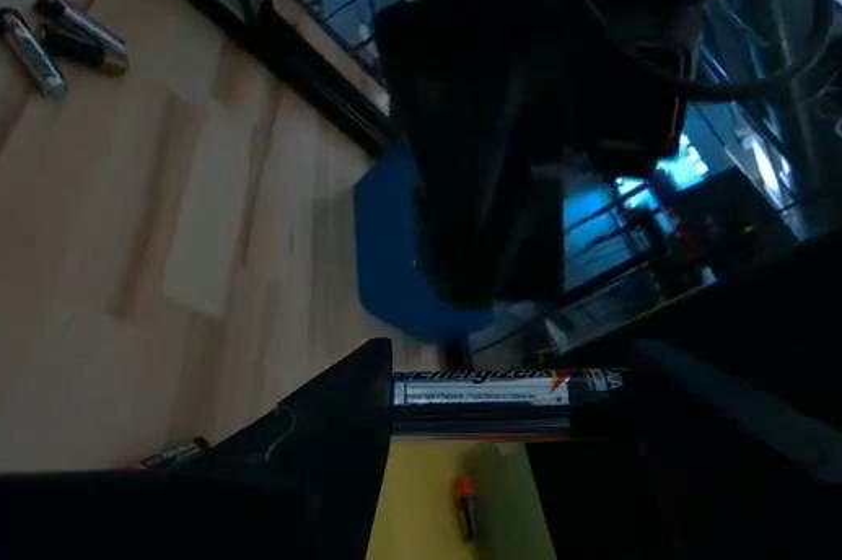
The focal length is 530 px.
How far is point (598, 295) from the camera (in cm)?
320.3
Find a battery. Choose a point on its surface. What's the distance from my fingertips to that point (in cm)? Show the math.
Where the fingertips would meet: pixel (508, 359), depth ≈ 10.9 cm
Battery: pixel (479, 406), depth ≈ 9.8 cm
Forward = object depth − fingertip depth = 9.8 − 10.9 = -1.1 cm
Right of the fingertips ≈ -0.6 cm
Down from the fingertips ≈ 0.7 cm
Distance = √(forward² + right² + down²) = √((-1.1)² + (-0.6)² + 0.7²) = 1.4 cm
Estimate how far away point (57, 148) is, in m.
0.29
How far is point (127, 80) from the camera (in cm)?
36.0
